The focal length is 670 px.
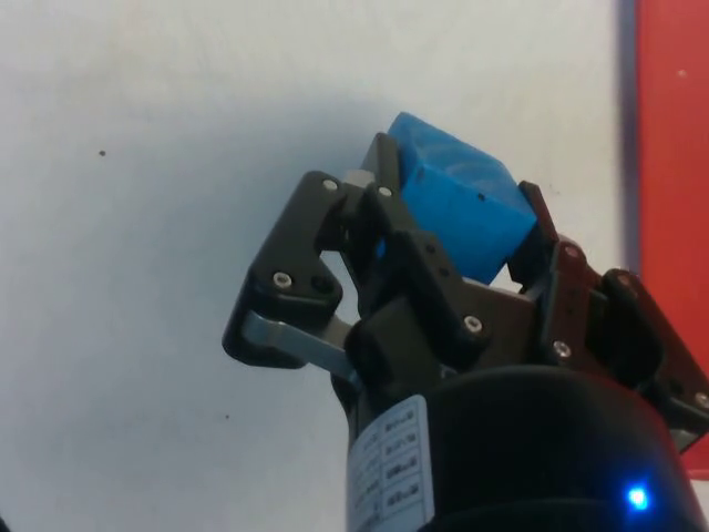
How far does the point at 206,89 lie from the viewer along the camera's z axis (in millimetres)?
324

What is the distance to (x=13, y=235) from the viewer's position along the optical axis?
1.176 feet

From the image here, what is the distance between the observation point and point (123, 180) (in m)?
0.346

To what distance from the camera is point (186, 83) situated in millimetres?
322

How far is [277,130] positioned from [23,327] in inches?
7.48

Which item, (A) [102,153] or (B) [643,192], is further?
(B) [643,192]

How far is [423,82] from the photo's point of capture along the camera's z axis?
327 mm

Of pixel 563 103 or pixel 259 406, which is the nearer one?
pixel 563 103

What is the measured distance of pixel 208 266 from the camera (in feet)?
1.230

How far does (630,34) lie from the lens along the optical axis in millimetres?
321

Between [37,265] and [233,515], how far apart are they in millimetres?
228

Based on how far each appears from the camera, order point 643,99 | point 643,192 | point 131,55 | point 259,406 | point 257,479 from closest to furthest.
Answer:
1. point 131,55
2. point 643,99
3. point 643,192
4. point 259,406
5. point 257,479

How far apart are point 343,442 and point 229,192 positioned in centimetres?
19.4

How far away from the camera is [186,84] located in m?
0.322

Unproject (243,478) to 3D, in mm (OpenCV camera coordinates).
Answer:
(-78, 138, 465)

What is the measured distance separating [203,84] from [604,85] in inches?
7.66

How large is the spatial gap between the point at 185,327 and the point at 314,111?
0.496 feet

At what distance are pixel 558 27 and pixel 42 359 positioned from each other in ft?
1.103

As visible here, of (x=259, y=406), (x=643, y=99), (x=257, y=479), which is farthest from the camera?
(x=257, y=479)

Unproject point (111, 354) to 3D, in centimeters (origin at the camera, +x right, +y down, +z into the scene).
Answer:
(-14.6, 4.5, 40.3)

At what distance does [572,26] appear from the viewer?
0.317 m

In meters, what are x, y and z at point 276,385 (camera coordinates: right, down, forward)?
(-0.051, 0.067, 0.424)
